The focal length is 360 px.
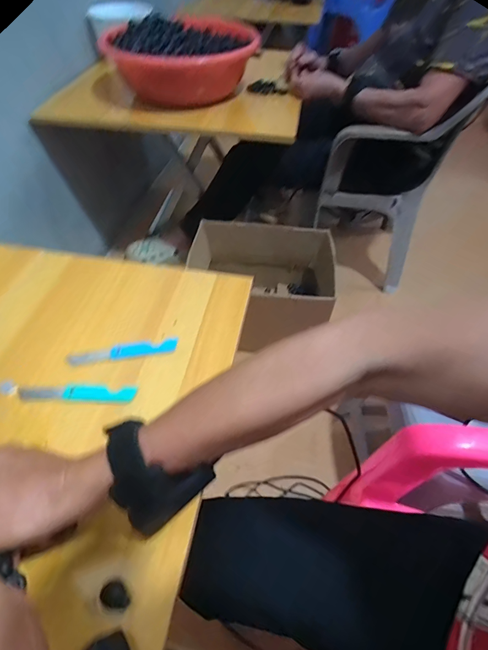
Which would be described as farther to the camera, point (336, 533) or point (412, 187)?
point (412, 187)

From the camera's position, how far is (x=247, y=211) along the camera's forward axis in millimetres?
1384

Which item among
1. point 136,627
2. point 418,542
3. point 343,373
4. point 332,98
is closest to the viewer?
point 343,373

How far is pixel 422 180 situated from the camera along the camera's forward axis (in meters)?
0.885

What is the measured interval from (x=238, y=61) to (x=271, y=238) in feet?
1.352

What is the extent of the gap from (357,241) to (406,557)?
3.299 feet

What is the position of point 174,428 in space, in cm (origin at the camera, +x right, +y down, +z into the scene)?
(-4.4, 6.6, 22.8)

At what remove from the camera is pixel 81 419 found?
346 millimetres

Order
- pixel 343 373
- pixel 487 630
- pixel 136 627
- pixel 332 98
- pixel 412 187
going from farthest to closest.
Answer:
pixel 412 187, pixel 332 98, pixel 487 630, pixel 136 627, pixel 343 373

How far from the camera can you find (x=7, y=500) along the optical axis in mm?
221

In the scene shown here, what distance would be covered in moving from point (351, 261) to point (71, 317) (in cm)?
98.2

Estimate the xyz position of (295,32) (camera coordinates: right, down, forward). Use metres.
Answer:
(0.263, -1.499, 1.837)

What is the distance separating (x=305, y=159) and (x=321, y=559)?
1001 mm

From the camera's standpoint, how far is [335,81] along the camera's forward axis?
792 mm

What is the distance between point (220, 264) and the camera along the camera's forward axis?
109.0 centimetres

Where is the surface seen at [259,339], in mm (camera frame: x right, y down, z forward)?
(39, 38, 936)

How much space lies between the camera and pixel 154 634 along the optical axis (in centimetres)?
24.7

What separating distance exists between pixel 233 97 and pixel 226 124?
62mm

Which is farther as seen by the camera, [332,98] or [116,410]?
[332,98]

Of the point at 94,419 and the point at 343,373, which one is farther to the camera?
the point at 94,419

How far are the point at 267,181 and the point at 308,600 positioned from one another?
116.7 centimetres

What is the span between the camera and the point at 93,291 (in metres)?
0.457

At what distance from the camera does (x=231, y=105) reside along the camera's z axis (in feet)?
2.979
